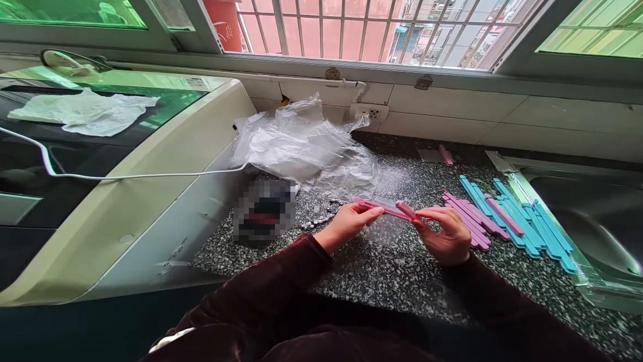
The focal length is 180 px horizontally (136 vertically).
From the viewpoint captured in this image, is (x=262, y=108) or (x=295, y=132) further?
(x=262, y=108)

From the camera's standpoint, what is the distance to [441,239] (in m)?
0.25

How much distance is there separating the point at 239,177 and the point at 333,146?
25.5cm

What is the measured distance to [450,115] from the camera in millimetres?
474

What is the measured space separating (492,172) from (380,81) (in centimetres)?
46.4

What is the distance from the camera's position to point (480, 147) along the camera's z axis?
556 millimetres

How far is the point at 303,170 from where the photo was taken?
0.44 meters

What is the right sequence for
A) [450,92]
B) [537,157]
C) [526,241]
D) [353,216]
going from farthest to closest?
[537,157]
[450,92]
[526,241]
[353,216]

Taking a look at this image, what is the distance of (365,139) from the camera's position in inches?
22.94

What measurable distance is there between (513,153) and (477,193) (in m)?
0.31

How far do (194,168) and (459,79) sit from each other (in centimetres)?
66.4

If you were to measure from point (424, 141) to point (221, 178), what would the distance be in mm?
626

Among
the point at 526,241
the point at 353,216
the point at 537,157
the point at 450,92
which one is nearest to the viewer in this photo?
the point at 353,216

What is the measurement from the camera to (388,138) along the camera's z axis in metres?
0.58

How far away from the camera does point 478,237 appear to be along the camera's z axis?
33.2 centimetres

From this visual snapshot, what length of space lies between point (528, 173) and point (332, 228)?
0.61 meters

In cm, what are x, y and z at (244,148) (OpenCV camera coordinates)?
(-17.4, -10.1, 40.9)

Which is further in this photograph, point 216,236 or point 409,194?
point 409,194

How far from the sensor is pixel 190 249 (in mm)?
393

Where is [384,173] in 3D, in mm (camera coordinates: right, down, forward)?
(172, -28, 467)

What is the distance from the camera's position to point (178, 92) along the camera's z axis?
37.7 centimetres

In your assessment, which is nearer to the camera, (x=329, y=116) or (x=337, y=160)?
(x=337, y=160)

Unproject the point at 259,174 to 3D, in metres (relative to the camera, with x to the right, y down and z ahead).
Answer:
(-0.164, -0.023, 0.478)
